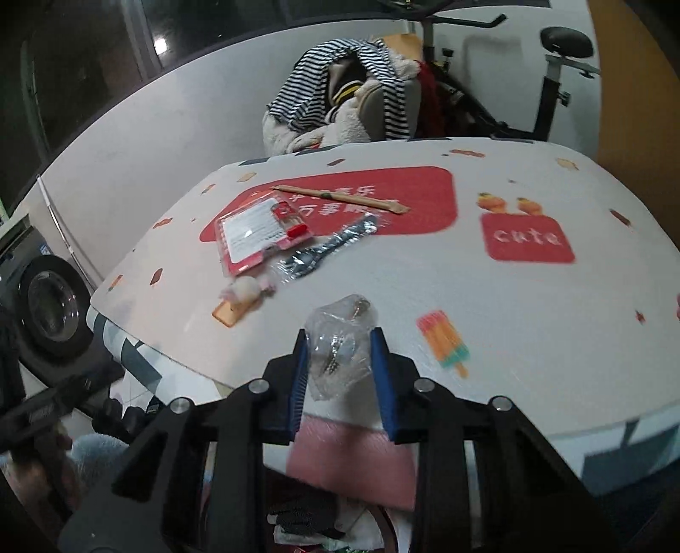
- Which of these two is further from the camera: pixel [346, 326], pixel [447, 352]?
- Pixel [447, 352].
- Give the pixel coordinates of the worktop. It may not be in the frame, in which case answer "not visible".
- [531, 340]
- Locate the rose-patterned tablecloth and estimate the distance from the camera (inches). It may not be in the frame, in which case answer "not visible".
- not visible
